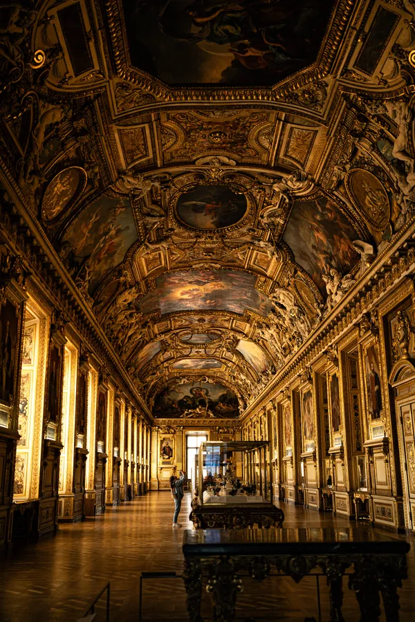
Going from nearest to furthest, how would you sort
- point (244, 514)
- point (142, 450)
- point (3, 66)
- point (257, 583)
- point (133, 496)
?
point (257, 583), point (3, 66), point (244, 514), point (133, 496), point (142, 450)

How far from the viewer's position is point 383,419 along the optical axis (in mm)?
14516

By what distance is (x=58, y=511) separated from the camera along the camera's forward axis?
655 inches

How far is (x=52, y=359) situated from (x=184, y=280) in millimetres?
10444

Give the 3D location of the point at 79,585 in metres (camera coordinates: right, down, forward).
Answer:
(-1.62, 3.49, 7.12)

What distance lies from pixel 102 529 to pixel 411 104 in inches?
493

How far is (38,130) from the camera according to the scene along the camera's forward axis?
11.1 m

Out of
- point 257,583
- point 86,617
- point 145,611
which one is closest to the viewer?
point 86,617

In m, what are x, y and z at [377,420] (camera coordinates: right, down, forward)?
(4.57, 2.95, 15.10)

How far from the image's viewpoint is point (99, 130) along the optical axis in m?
12.7

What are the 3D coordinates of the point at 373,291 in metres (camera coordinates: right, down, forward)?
(4.49, -0.51, 15.15)

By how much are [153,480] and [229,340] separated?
20807 millimetres

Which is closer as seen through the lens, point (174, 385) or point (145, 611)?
point (145, 611)

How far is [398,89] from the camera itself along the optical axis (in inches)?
429

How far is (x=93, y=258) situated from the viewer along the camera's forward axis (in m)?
17.6

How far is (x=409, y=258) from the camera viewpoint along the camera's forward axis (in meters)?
12.7

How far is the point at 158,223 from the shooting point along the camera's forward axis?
18.2 metres

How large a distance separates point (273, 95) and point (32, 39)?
510cm

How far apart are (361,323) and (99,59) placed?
10036 mm

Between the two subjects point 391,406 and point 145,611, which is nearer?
point 145,611

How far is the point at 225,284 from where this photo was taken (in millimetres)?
25219

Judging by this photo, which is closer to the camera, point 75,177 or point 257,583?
point 257,583

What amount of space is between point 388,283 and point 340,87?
5003 millimetres
